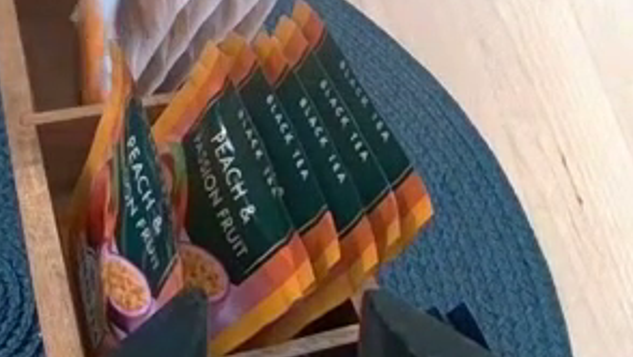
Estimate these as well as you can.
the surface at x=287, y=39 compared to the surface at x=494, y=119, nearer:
surface at x=287, y=39
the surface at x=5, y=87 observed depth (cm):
18.5
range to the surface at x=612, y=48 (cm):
31.3
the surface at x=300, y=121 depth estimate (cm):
17.1
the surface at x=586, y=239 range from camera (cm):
25.5
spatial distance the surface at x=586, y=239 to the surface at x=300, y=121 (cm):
13.3
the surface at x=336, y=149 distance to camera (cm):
16.6
